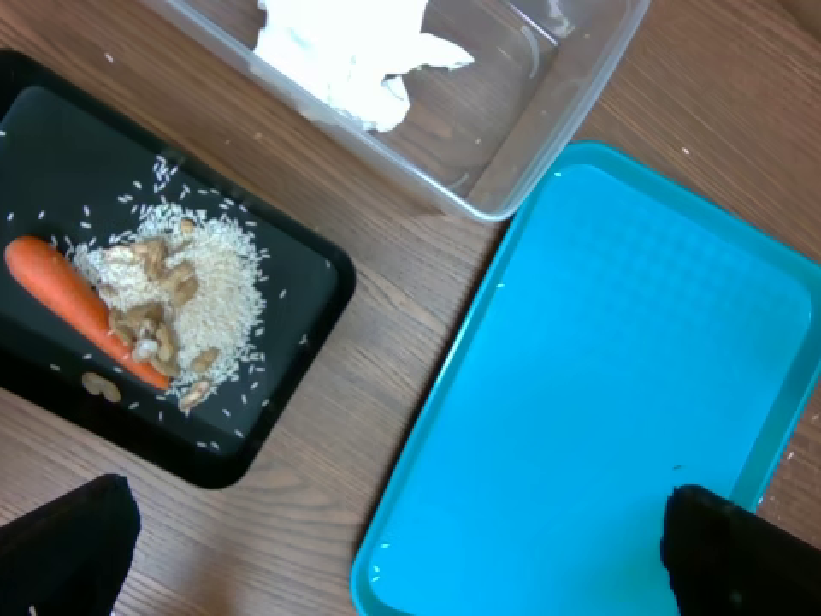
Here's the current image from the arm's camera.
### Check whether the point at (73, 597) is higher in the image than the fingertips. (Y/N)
N.

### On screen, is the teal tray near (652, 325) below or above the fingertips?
The teal tray near (652, 325) appears above the fingertips in the image.

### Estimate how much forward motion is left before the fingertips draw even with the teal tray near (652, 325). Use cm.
That'd be 33.5 cm.

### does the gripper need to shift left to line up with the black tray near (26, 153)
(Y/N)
Y

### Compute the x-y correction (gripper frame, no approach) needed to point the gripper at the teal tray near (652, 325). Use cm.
Move 20.5 cm to the right and 14.1 cm down.

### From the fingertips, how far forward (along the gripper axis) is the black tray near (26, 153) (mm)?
306 mm or so.

